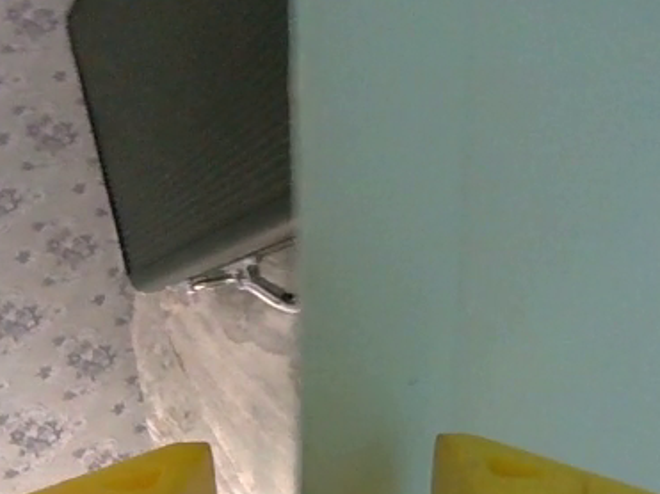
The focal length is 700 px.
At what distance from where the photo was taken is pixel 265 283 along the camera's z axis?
405 mm

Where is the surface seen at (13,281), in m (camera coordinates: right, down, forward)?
(-0.305, 0.033, 0.664)

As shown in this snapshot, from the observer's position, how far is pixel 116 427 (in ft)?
2.35

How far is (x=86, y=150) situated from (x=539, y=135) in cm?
66.0

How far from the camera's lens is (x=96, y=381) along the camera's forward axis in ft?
2.32

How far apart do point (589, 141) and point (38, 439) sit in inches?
26.71

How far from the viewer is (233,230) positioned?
0.33 metres

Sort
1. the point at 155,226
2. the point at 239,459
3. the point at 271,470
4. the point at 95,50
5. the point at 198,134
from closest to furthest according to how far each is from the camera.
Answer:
the point at 198,134, the point at 155,226, the point at 95,50, the point at 271,470, the point at 239,459

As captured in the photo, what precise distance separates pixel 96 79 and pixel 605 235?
15.25 inches

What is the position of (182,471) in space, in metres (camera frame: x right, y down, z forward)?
(-0.017, 0.026, 0.081)

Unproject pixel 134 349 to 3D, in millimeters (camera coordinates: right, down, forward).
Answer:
(-191, 99, 678)

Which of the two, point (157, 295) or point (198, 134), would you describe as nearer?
point (198, 134)

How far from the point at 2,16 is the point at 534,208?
0.69m

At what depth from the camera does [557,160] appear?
0.12 m

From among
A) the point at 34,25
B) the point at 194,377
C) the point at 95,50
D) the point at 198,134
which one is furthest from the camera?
the point at 34,25

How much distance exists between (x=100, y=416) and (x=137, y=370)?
0.06m

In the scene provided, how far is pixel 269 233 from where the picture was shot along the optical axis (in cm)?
31.3

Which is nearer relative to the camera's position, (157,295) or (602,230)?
(602,230)

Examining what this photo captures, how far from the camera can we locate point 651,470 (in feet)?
0.47

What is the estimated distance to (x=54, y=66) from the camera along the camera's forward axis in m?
0.69

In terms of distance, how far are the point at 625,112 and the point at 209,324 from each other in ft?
1.45

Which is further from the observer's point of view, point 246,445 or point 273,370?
point 246,445

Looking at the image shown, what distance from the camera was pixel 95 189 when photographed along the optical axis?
0.71m
